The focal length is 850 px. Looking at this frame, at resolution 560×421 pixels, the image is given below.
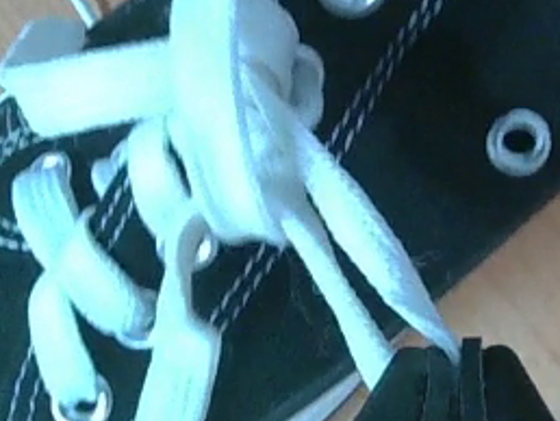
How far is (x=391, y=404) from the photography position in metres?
0.075

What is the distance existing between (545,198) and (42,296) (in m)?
0.081

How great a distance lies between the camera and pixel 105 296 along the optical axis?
5.56 inches

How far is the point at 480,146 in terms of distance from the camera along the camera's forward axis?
4.63 inches

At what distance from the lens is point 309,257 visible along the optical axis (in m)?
0.105

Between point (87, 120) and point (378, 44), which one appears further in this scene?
point (87, 120)

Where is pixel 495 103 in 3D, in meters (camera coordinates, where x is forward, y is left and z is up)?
(0.115, -0.030, 0.015)

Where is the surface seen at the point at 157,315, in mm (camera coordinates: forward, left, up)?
(137, 18, -15)

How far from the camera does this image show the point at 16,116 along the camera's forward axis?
173 mm

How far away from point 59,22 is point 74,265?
0.053m

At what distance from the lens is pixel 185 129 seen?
0.103 metres

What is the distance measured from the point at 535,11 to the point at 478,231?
0.033m

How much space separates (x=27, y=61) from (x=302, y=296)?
61 millimetres

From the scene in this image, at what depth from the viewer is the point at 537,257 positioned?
14.9 cm

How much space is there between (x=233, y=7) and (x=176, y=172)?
1.39 inches

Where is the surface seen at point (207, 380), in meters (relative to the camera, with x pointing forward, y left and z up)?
(0.136, 0.010, -0.025)

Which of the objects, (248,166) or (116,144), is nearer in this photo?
(248,166)

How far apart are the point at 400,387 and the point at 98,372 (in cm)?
8.0

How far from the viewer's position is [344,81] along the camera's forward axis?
116 millimetres

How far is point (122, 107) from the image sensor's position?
0.133 meters
